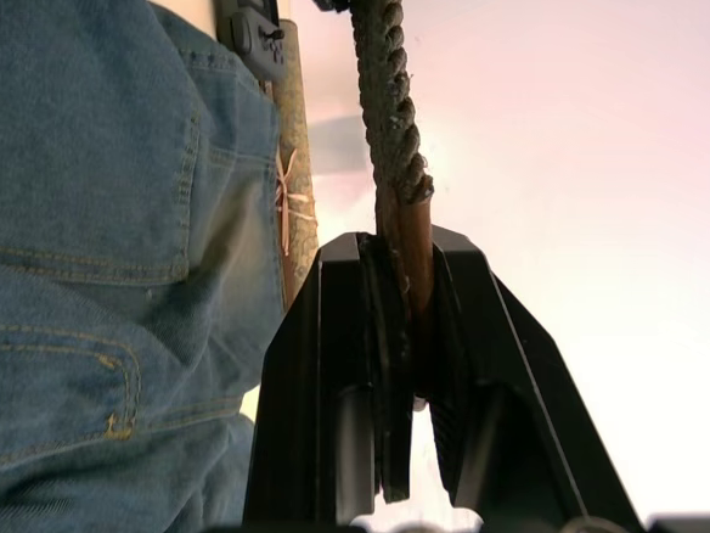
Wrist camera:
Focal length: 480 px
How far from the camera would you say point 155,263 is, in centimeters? Its depth is about 21.9 centimeters.
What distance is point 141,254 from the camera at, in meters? It's about 0.210 meters away.
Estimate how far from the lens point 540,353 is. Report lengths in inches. I'd estimate 2.5 inches.
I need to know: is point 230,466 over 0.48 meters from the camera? No
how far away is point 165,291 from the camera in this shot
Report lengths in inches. Maybe 8.8 inches.
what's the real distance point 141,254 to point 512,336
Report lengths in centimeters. I get 18.8 centimeters.
